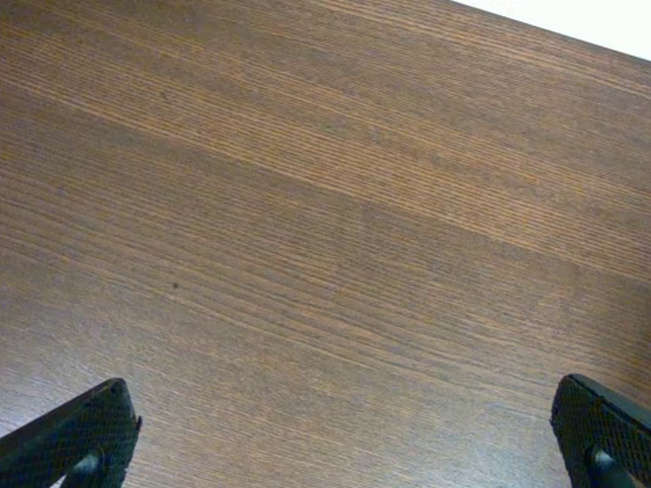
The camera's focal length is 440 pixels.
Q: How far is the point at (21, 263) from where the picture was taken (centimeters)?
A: The depth is 30.3 cm.
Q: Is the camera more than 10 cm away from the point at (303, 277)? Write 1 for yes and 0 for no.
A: 1
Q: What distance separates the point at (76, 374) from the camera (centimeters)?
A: The depth is 29.7 cm.
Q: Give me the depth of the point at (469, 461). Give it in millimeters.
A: The camera is 281 mm from the point at (469, 461).
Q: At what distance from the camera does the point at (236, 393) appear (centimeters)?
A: Estimated at 29.1 cm.
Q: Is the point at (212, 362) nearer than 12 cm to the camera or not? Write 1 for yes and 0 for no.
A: 0
